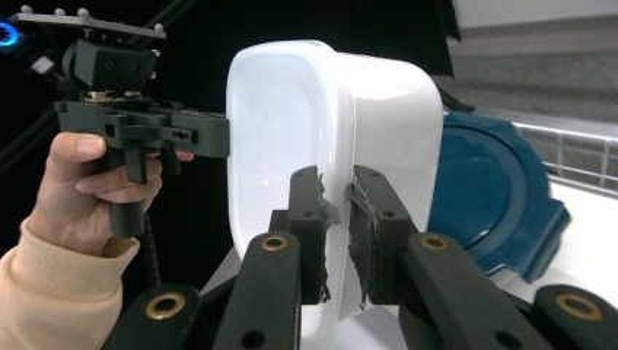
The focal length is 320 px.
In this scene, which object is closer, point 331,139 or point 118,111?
point 331,139

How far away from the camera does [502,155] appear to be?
0.738 feet

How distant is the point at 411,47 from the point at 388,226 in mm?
1279

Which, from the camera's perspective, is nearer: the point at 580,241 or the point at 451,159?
the point at 451,159

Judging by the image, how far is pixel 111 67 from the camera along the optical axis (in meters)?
0.236

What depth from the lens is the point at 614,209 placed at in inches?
15.05

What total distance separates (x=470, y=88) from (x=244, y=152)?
1.588m

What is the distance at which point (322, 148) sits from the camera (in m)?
0.108

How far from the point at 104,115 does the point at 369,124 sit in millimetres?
173

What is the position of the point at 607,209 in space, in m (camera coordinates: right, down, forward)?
(0.367, 0.043, 0.387)

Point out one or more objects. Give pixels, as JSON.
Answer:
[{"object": "container", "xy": [284, 124]}]

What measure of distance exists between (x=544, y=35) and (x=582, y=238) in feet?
4.908

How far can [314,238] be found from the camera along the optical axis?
0.075 metres

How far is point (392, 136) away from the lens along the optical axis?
14.4 cm

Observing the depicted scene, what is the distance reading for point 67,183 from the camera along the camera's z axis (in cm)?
24.3

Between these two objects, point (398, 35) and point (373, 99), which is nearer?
point (373, 99)

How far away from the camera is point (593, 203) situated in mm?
397

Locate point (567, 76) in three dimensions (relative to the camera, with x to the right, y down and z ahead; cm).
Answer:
(104.3, -39.4, 126.4)
